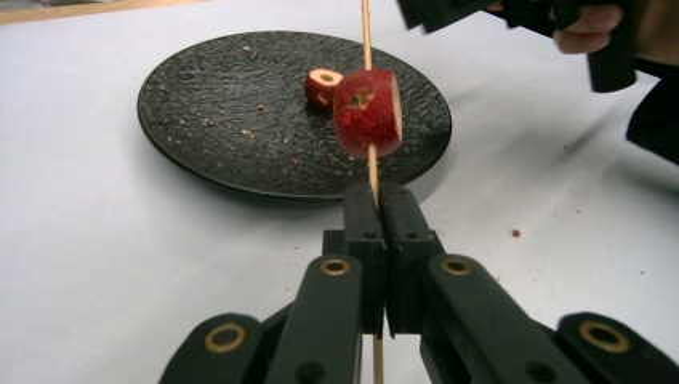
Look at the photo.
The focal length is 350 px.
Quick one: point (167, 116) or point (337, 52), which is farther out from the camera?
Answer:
point (337, 52)
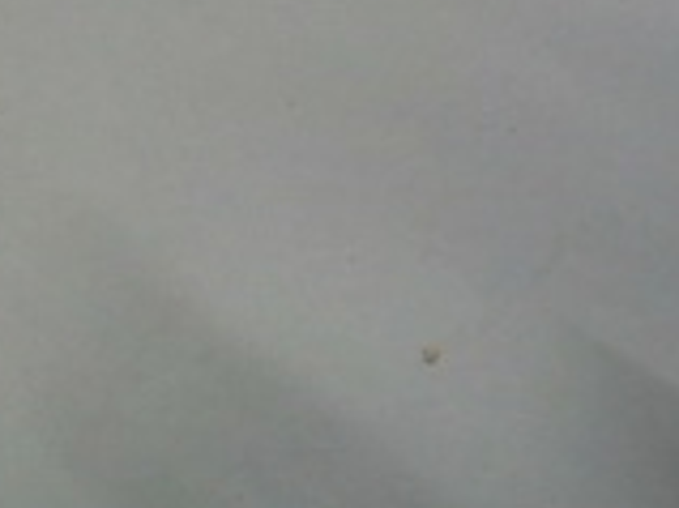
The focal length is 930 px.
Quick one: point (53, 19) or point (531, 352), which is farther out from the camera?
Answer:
point (53, 19)
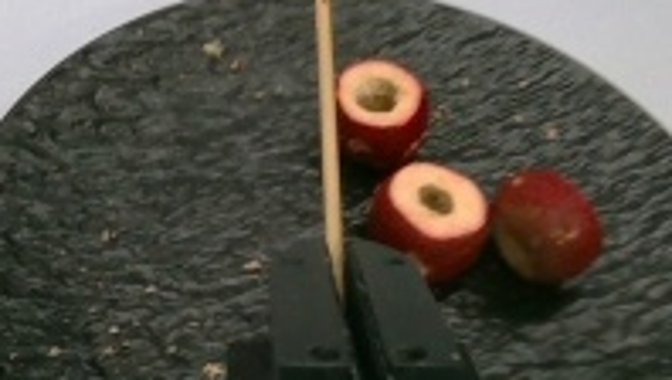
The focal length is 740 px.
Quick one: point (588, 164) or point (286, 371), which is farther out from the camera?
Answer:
point (588, 164)
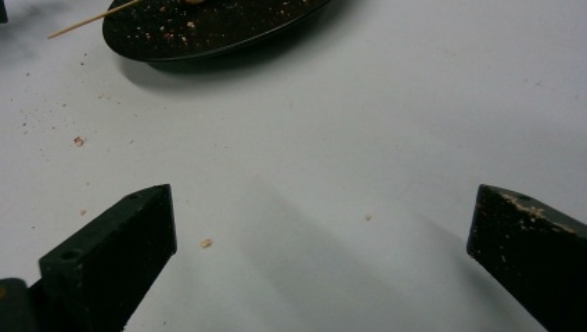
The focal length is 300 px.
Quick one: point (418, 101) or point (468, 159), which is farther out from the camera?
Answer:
point (418, 101)
